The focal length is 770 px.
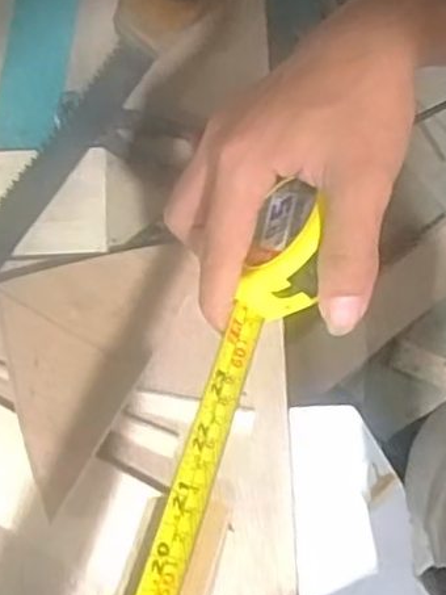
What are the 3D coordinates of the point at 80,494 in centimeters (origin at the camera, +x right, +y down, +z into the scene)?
(-9.5, 13.0, 52.0)

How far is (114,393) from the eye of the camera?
0.533m

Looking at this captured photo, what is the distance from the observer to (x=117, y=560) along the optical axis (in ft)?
1.762

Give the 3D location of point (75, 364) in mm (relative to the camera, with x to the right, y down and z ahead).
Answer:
(-101, 45, 526)

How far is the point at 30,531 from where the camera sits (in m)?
0.516

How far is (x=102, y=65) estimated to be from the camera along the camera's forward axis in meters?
0.589

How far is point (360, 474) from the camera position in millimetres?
546

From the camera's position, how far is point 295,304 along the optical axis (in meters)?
0.344

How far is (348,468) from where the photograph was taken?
1.790 feet

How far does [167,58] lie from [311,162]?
31.8 cm

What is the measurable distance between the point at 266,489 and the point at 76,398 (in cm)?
14.9

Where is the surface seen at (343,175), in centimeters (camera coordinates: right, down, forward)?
(4.8, -4.9, 30.5)

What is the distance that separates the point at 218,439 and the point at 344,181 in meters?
0.121

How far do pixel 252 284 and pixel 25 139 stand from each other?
12.67 inches

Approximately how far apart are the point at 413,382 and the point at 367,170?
1178 millimetres

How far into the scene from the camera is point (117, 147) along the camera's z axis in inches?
23.08

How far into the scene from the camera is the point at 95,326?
534mm

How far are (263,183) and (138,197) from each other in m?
0.276
